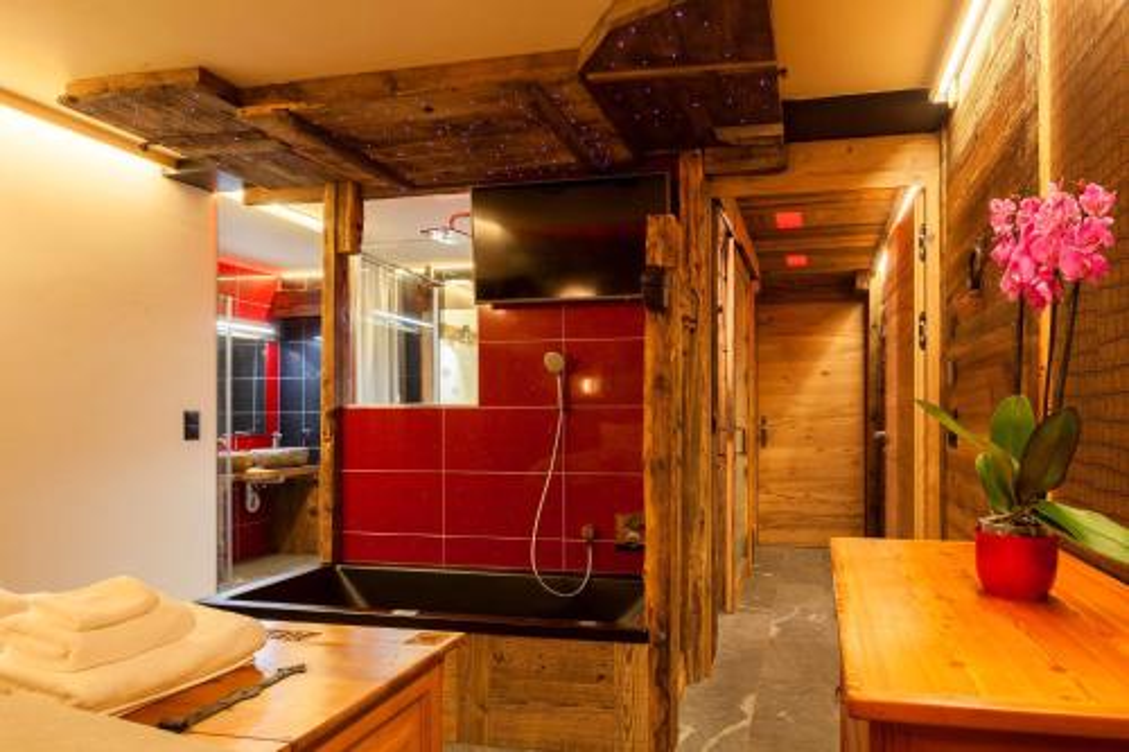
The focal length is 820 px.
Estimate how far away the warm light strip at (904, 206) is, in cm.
420.3
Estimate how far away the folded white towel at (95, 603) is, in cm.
120.7
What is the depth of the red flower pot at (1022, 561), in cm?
126.8
